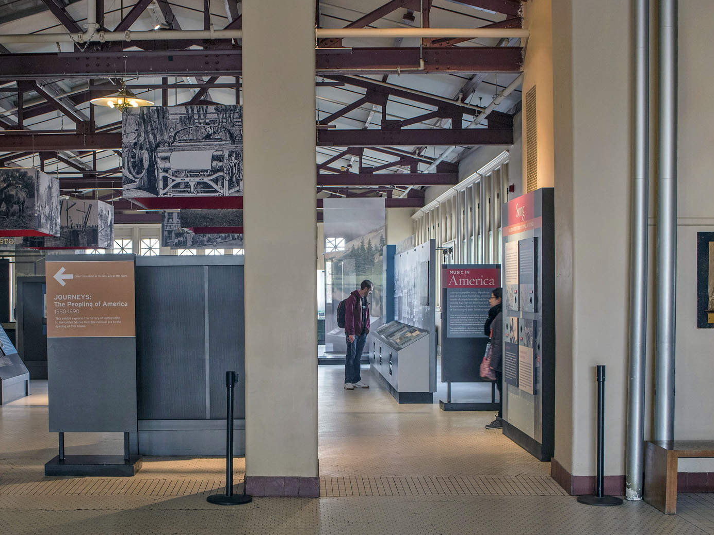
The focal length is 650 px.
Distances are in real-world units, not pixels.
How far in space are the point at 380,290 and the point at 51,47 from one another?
792 centimetres

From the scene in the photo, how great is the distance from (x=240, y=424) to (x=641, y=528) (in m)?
3.19

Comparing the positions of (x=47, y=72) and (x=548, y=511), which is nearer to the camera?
(x=548, y=511)

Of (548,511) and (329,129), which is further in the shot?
(329,129)

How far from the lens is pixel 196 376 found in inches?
227

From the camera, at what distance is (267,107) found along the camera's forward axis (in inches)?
185

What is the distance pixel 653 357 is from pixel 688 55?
229 cm

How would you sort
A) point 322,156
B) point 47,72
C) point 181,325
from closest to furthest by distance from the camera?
1. point 181,325
2. point 47,72
3. point 322,156

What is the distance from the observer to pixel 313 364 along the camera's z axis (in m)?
4.75

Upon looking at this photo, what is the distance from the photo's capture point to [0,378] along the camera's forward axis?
8770mm

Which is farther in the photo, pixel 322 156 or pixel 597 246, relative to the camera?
pixel 322 156

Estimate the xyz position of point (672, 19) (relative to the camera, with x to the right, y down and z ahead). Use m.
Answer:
(2.29, -1.81, 4.96)

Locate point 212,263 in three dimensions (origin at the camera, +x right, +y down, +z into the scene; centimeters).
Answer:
(-131, -4, 577)

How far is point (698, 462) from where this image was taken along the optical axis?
515 cm

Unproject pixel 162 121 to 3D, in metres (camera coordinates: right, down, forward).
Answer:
(-2.15, -1.62, 6.99)

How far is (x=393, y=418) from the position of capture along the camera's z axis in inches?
315

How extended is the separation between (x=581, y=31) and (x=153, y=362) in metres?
4.43

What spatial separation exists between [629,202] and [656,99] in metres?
0.80

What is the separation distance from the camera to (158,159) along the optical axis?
22.7 feet

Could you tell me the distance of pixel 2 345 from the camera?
931 centimetres

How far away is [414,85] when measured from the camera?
40.4 feet

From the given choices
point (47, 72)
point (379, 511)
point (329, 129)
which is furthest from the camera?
point (329, 129)

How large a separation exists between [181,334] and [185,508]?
1.76m
